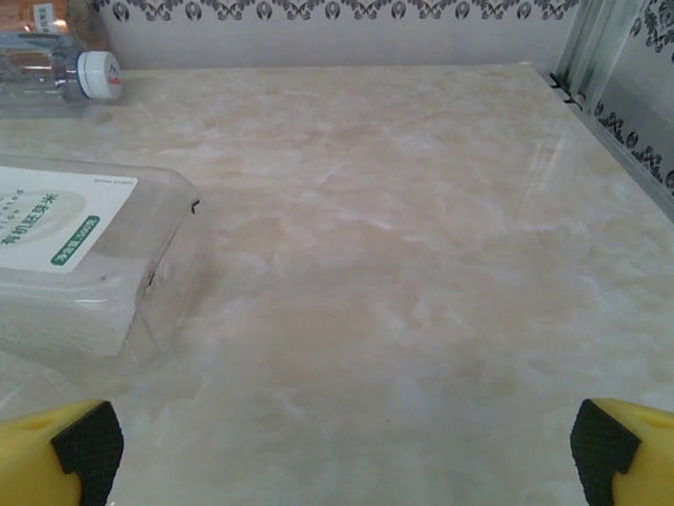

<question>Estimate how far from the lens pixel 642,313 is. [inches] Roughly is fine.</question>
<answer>9</answer>
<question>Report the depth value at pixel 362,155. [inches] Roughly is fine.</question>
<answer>13</answer>
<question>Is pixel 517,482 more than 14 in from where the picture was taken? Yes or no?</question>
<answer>no</answer>
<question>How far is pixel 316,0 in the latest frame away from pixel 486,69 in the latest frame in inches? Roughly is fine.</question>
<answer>7</answer>
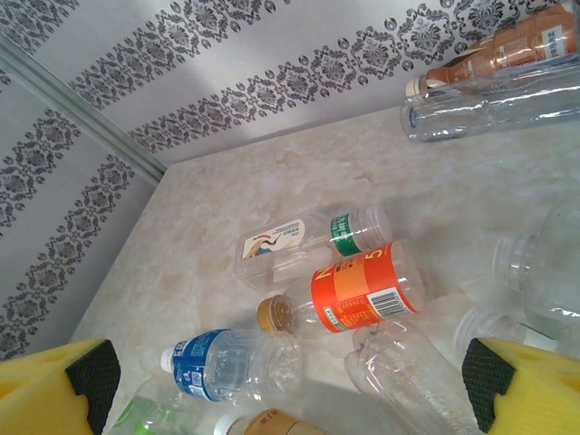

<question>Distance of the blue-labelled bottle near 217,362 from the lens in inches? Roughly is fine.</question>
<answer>13</answer>
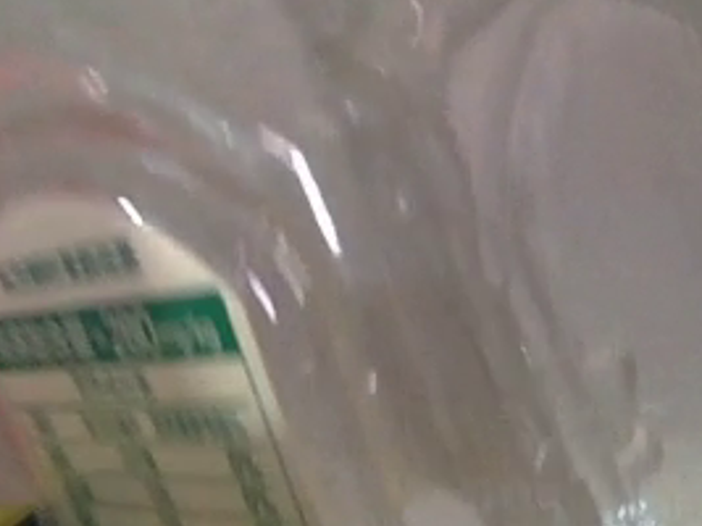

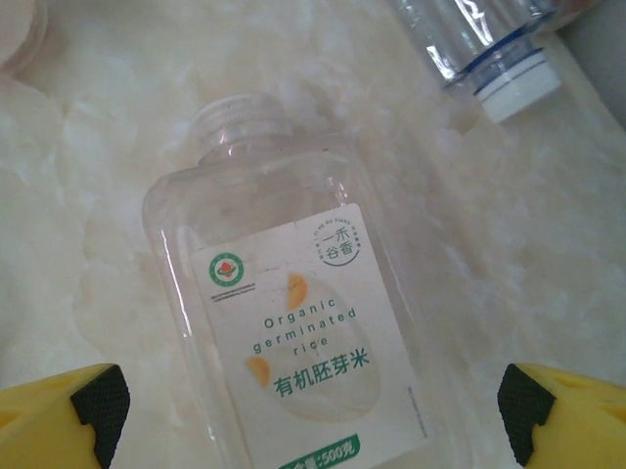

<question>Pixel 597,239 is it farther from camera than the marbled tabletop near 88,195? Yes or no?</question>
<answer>yes</answer>
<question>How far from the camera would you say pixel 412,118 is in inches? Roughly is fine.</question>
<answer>8</answer>
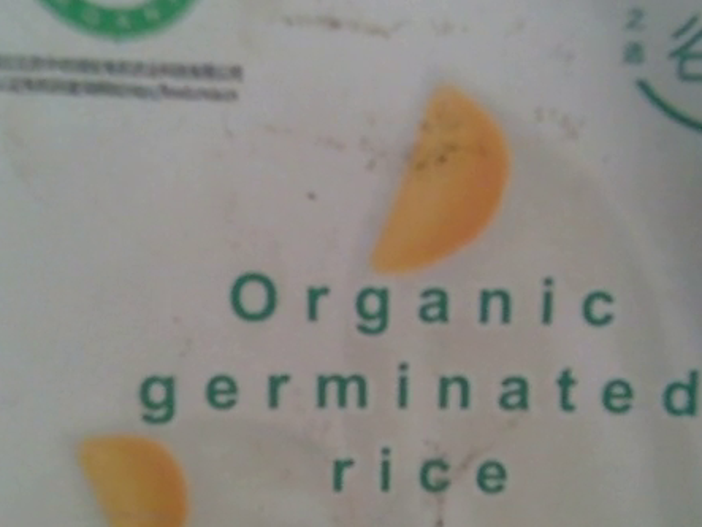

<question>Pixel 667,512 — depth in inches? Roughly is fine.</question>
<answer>4</answer>
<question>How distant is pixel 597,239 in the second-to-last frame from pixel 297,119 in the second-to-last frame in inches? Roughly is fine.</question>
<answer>7</answer>
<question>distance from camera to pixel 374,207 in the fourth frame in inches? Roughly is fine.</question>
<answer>7</answer>
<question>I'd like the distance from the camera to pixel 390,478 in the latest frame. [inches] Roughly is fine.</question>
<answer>4</answer>
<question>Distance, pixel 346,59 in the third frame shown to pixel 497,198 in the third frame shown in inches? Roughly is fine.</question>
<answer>1</answer>
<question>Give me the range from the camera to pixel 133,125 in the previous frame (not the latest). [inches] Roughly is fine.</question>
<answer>7</answer>
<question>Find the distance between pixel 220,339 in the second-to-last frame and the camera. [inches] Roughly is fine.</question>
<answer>5</answer>
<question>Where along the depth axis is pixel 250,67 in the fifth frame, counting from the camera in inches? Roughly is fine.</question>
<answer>4</answer>
